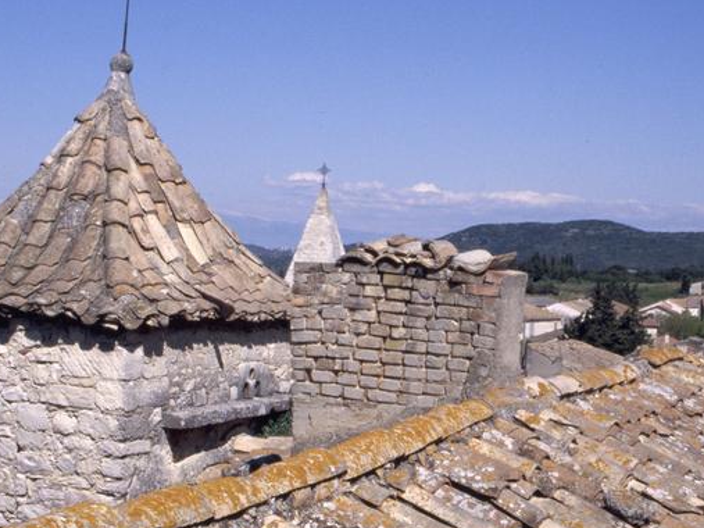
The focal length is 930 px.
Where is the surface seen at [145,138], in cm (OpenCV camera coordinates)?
(-163, -99, 729)

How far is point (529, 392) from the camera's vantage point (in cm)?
536

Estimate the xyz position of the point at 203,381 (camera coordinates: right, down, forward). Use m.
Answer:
(-1.07, 0.84, 6.67)

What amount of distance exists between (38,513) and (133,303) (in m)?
1.55

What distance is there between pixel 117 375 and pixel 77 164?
72.9 inches

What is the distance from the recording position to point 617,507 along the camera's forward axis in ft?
13.6

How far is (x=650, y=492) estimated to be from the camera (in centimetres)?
455

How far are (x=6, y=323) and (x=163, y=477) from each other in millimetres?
1489

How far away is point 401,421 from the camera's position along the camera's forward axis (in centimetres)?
480

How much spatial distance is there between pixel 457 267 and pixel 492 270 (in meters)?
0.23

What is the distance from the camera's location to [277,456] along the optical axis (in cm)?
571

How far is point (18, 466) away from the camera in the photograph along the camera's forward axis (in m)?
6.14

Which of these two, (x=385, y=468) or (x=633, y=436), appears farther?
(x=633, y=436)

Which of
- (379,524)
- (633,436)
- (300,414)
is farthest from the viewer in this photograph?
(300,414)

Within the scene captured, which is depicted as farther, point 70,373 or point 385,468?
point 70,373

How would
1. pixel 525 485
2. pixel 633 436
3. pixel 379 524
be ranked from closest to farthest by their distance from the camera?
pixel 379 524
pixel 525 485
pixel 633 436

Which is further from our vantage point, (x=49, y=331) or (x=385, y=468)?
(x=49, y=331)

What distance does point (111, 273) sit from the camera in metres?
6.05

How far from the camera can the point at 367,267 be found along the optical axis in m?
6.21

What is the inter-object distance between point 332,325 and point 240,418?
123 centimetres

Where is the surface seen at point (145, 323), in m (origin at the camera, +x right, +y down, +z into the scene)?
(-1.32, 0.38, 5.92)

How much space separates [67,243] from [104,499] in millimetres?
1794

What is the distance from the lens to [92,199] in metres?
6.67
